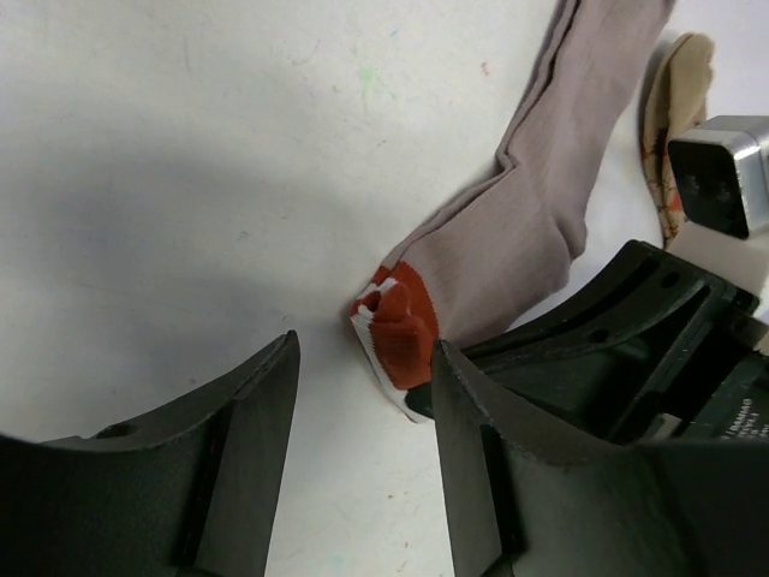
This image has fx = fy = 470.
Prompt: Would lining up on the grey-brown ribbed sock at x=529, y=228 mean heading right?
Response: Yes.

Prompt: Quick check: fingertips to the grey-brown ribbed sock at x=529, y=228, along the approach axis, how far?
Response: 4.0in.

